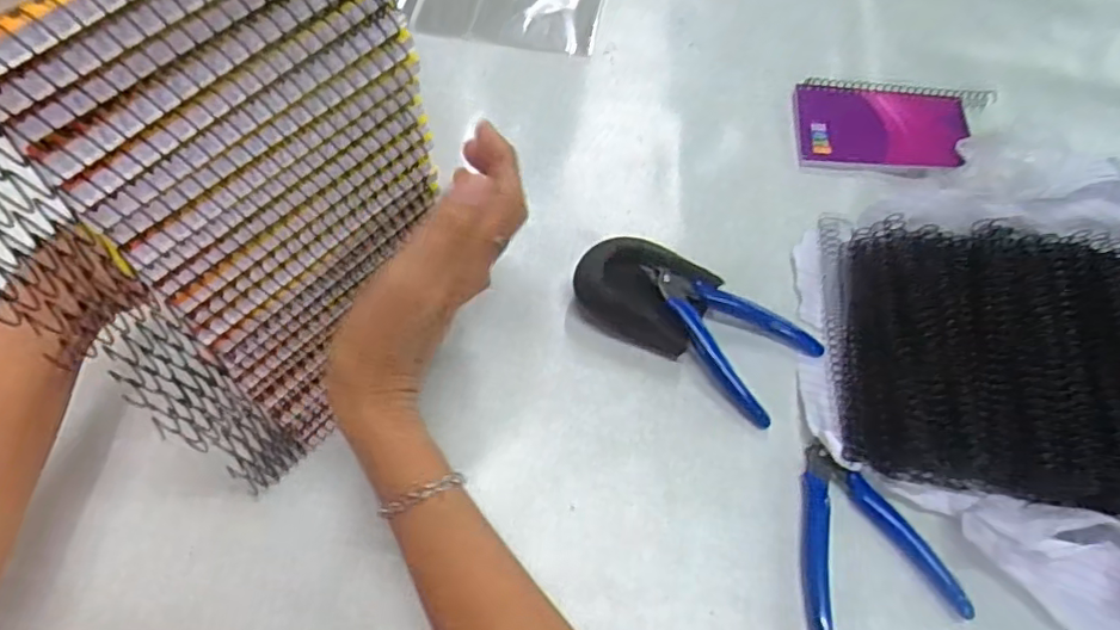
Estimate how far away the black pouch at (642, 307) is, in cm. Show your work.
Endpoints: (573, 278), (689, 341)
Physical span ≈ 8.4 cm
Span in the image = √((689 − 573)² + (341 − 278)²) = 132 px
Focal length ≈ 670 px
Distance = focal length × physical span ÷ span in the image = 670 × 8.4 ÷ 132 = 42.6 cm
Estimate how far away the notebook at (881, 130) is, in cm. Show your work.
Endpoints: (795, 86), (993, 99)
Physical span ≈ 14.9 cm
Span in the image = √((993 − 795)² + (99 − 86)²) = 198 px
Distance = focal length × physical span ÷ span in the image = 670 × 14.9 ÷ 198 = 50.4 cm
